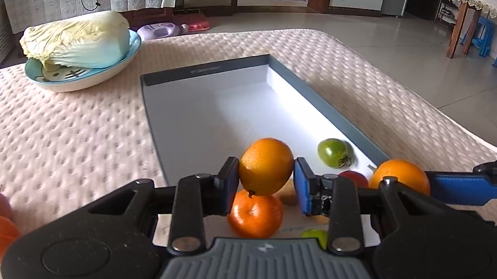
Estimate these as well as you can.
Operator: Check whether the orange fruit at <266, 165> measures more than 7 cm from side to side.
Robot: no
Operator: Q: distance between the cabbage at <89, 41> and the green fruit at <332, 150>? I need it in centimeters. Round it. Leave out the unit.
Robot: 34
